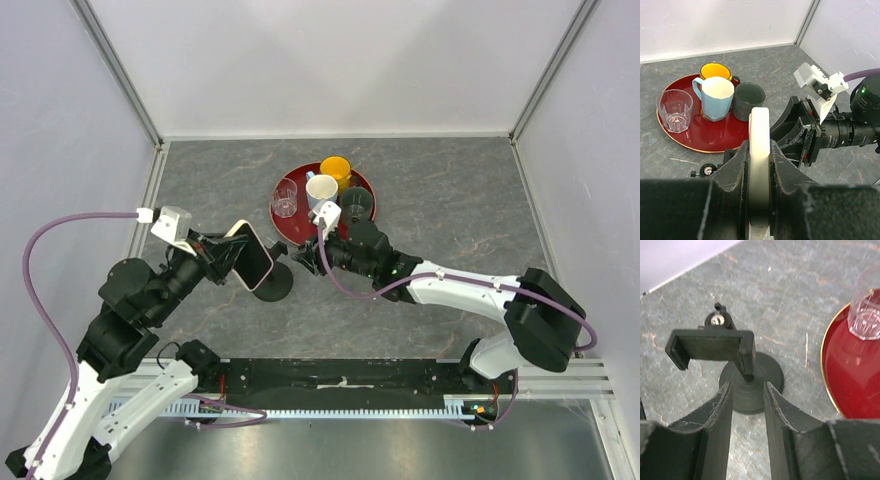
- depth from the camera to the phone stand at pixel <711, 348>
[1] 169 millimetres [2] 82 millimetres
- [1]
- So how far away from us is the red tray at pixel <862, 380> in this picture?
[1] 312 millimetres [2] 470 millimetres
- [1]
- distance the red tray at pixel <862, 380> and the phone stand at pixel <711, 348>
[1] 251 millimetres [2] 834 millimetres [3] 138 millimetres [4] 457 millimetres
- [1]
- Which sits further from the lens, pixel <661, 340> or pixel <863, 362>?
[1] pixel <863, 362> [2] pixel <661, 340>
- [2]
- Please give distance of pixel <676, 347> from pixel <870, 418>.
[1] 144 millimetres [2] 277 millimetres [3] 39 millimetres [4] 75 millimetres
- [2]
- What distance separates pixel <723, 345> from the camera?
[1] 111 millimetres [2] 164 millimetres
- [2]
